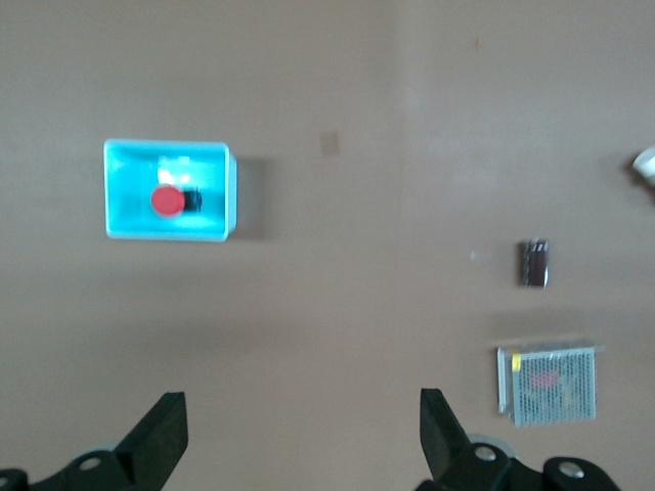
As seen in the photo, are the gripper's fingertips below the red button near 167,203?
yes
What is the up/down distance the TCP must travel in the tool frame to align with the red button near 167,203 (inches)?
3.5 up
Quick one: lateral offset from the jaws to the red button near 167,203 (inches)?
6.9 left
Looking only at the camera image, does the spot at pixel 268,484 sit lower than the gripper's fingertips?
yes
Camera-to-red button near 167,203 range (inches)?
17.6
